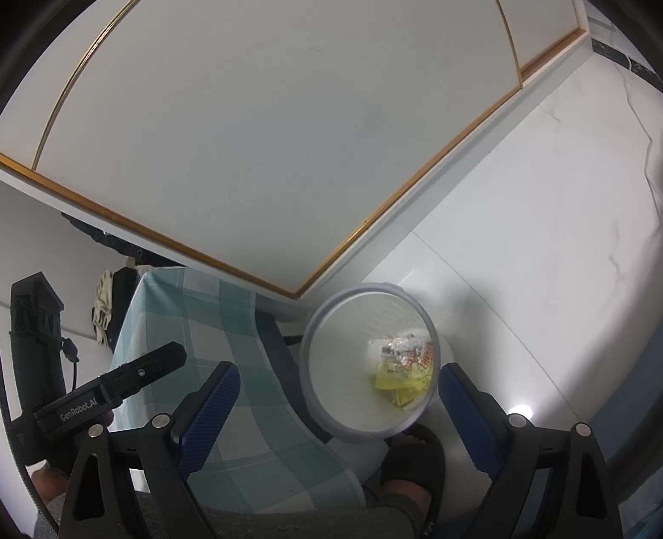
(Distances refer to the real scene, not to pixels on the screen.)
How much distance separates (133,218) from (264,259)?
0.764 feet

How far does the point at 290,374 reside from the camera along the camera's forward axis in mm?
468

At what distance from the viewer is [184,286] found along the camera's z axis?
0.408 metres

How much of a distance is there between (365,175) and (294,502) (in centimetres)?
48.8

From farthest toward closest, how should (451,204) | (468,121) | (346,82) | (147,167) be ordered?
(451,204), (468,121), (346,82), (147,167)

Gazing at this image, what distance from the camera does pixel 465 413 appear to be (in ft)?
0.258

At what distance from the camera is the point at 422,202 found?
52.3 cm

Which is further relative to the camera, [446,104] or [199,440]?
[446,104]

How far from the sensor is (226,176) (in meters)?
0.318

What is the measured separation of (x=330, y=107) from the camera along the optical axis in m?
0.315

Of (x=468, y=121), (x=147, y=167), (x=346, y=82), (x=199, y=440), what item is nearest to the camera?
(x=199, y=440)

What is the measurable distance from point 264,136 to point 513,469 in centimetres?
37.4

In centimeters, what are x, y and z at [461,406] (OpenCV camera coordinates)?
(5.0, 5.2, 8.2)

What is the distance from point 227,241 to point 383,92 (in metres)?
0.330

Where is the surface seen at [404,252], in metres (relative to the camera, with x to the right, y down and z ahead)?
(0.162, -0.039, 0.568)

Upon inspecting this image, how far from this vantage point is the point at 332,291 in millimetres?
579

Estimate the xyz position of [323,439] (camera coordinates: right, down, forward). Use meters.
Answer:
(-0.015, 0.261, 0.347)

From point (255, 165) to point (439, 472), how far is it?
0.582 m

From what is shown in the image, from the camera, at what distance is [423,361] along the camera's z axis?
16.49 inches

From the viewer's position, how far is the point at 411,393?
1.333ft

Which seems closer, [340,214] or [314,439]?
[314,439]

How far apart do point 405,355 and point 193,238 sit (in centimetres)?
40.8

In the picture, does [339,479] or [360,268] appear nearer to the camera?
[339,479]
